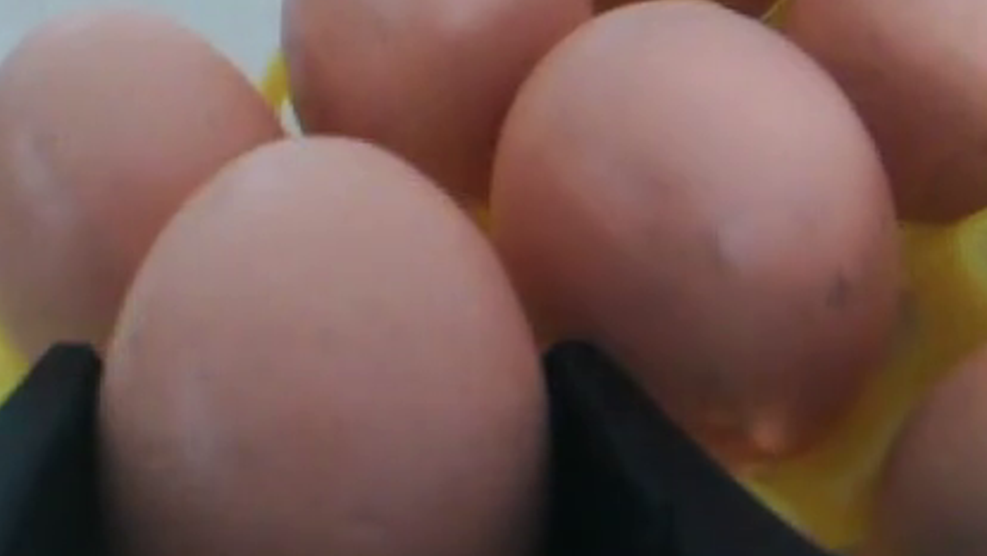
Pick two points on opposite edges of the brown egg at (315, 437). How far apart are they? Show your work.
Actual size ≈ 3.9 cm
Opposite edges: (101, 437), (544, 437)
Apparent size = 544 - 101 = 443 px
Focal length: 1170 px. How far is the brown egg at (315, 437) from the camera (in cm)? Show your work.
Distance = focal length * actual size / apparent size = 1170 * 3.9 / 443 = 10.3 cm
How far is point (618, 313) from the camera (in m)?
0.122
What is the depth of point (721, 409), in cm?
12.0
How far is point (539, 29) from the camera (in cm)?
15.3
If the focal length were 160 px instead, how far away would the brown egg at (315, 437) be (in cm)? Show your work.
Distance = focal length * actual size / apparent size = 160 * 3.9 / 443 = 1.4 cm
